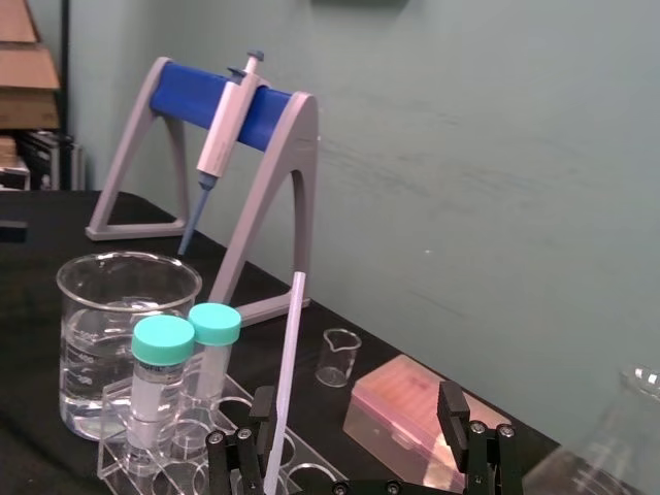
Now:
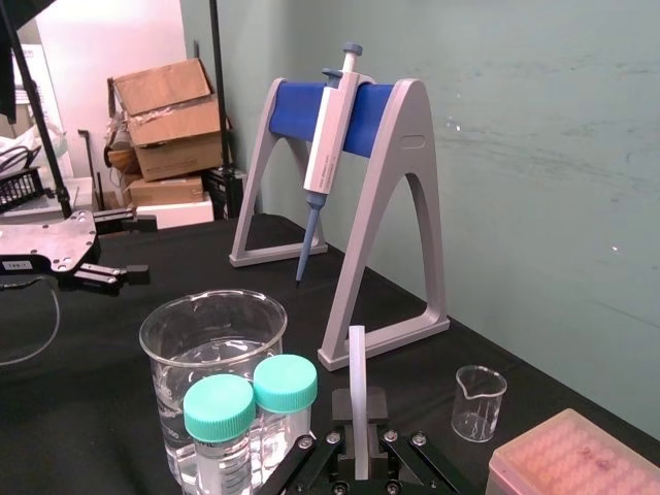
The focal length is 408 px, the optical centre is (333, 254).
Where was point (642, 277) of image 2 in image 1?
[443, 274]
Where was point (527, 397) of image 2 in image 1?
[369, 355]
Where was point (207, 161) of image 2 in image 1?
[26, 120]
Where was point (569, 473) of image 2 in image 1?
[404, 392]
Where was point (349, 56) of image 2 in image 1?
[252, 59]
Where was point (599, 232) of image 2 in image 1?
[418, 238]
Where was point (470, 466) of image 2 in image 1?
[334, 402]
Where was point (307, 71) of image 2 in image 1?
[169, 50]
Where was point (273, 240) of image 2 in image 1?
[132, 218]
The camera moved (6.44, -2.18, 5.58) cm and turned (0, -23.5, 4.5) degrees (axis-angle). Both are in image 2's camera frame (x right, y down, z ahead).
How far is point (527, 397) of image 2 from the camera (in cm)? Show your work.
Match in image 1: (369, 355)
Lens distortion: small
Corrected for the turn = (369, 355) rotated by (0, 23.5, -4.5) degrees = (564, 358)
Parallax in y = 358 - 397 = -39 px
Pixels from centre = 358 - 254 = 104 px
Depth = (focal length * move down - pixels from centre * move ahead) / parallax = (408 * (-2.18) - 104 * 5.58) / (-39) = (-889.44 - 580.32) / (-39) = -1469.76 / (-39) = 37.7 cm
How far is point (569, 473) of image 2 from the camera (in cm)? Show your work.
Match in image 1: (404, 392)
Lens distortion: small
Corrected for the turn = (404, 392) rotated by (0, 23.5, -4.5) degrees = (615, 403)
Parallax in y = 403 - 473 = -70 px
Pixels from centre = 403 - 254 = 149 px
Depth = (focal length * move down - pixels from centre * move ahead) / parallax = (408 * (-2.18) - 149 * 5.58) / (-70) = (-889.44 - 831.42) / (-70) = -1720.86 / (-70) = 24.6 cm
